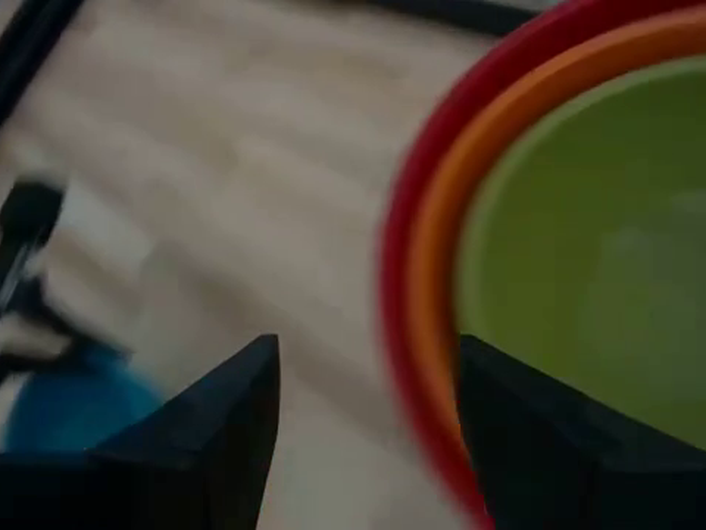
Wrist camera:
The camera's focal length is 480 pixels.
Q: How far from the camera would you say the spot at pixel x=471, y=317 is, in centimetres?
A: I'd estimate 20.9 centimetres.
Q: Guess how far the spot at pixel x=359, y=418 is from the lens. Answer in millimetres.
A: 300 millimetres or so.
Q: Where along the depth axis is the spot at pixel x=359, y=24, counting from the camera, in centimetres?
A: It's about 39.6 centimetres away.
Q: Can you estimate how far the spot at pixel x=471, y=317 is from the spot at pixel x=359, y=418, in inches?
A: I'd say 5.0 inches.
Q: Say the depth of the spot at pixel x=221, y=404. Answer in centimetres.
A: Roughly 6.8 centimetres.
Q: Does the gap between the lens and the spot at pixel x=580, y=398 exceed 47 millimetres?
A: Yes.
